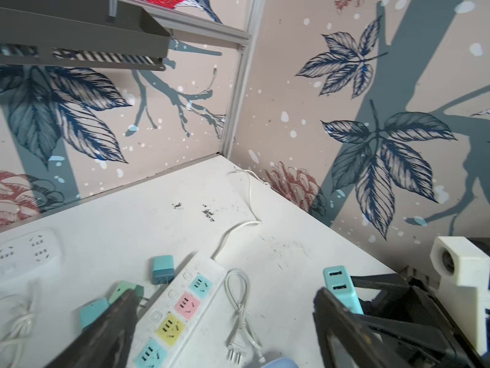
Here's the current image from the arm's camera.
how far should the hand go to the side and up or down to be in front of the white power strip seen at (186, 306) left: 2.5 in and down: 10.2 in
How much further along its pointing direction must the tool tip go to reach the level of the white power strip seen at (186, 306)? 6.7 in
